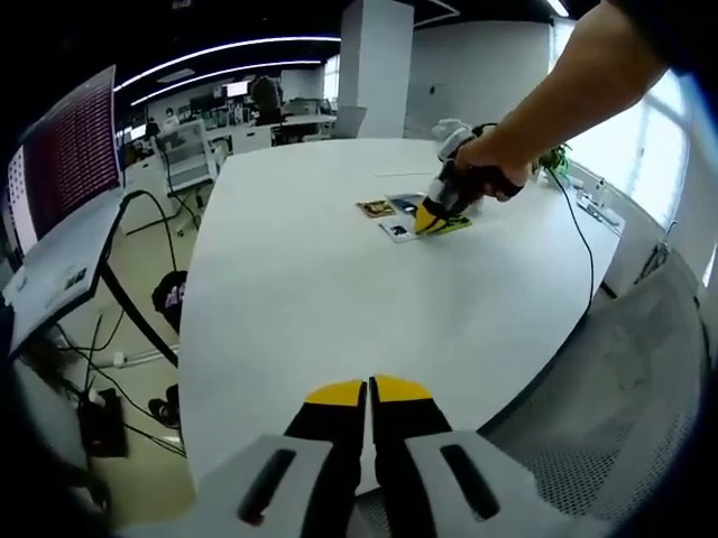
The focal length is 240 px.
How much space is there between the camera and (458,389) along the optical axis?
0.19m

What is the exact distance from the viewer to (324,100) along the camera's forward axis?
332.6cm

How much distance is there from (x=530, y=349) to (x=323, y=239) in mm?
334

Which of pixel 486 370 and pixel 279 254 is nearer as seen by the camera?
pixel 486 370

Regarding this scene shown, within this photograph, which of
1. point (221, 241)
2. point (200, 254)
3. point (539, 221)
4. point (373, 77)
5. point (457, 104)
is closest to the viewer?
point (200, 254)

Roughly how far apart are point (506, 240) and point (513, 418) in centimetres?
34.4

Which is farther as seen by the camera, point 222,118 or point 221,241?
point 222,118

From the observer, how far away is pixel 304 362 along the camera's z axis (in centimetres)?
21.1

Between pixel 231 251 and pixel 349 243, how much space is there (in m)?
0.19

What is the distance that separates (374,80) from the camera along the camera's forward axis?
7.298 feet

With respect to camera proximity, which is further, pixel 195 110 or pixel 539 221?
pixel 195 110

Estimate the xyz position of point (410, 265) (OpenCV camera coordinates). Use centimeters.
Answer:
(6.6, -0.6, 32.9)

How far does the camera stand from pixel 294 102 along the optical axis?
3.19 meters

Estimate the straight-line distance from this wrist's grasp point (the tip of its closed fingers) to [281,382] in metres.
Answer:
0.11

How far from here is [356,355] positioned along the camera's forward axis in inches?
8.70

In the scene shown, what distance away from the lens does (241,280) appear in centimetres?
28.9

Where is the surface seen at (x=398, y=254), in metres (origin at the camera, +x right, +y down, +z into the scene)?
(0.052, -0.021, 0.346)

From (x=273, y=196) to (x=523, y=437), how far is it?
59.7 cm

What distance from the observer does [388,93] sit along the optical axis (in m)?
2.41

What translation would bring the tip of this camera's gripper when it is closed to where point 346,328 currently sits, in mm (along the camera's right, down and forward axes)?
(-16, 13, 120)

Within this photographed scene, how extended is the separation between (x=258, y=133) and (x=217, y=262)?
2.17 m

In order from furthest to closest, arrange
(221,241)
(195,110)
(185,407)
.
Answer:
(195,110), (221,241), (185,407)

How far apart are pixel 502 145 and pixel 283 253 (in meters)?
0.34

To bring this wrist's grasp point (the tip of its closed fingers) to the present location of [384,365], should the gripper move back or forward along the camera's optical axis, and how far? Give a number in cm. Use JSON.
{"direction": "forward", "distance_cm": 8.9}

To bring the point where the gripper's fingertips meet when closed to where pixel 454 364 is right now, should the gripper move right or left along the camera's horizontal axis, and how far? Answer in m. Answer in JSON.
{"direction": "right", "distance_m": 0.095}

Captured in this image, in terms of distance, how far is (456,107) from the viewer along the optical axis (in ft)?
8.21

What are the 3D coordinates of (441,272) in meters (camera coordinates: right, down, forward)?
(0.109, 0.005, 0.320)
